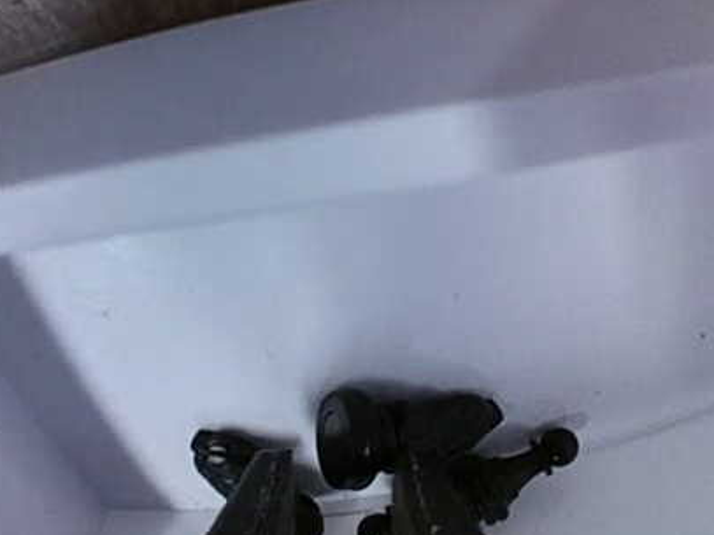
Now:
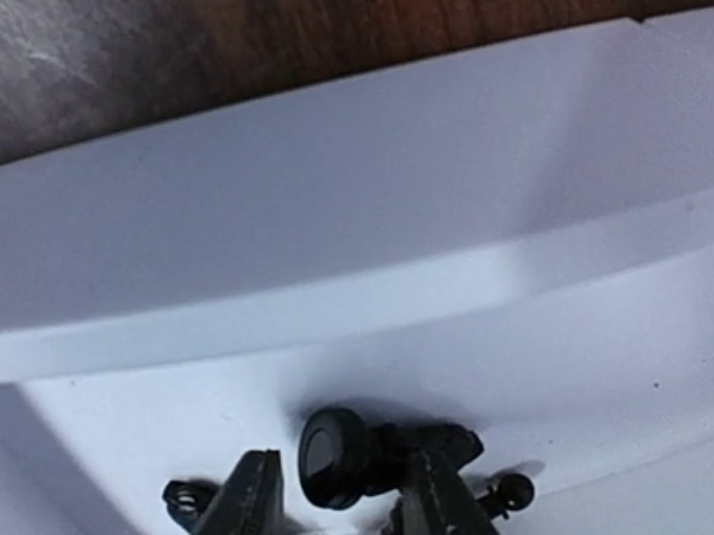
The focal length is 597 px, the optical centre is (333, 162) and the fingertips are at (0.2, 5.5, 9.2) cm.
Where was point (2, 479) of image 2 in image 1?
[13, 426]
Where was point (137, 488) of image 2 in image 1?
[160, 435]
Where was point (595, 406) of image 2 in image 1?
[642, 353]
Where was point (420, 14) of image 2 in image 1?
out of view
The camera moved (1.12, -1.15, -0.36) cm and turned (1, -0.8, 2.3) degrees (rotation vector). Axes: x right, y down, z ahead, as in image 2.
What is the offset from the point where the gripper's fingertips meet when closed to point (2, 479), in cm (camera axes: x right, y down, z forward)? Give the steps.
Same point in image 1: (13, 426)
Lens distortion: too large to triangulate
Depth ≈ 10.0 cm
Right of the camera ≈ -7.0 cm
Down from the camera ≈ 6.7 cm
Offset = (right, down, depth) − fingertips = (-7.0, 6.7, 10.0) − (0.2, 5.5, 9.2) = (-7.2, 1.2, 0.8) cm
Between the fingers? no
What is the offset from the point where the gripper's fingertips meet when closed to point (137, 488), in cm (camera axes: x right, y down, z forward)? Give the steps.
Same point in image 1: (160, 435)
Lens distortion: too large to triangulate
Depth ≈ 10.9 cm
Right of the camera ≈ -4.2 cm
Down from the camera ≈ 6.9 cm
Offset = (right, down, depth) − fingertips = (-4.2, 6.9, 10.9) − (0.2, 5.5, 9.2) = (-4.4, 1.4, 1.7) cm
Between the fingers? no
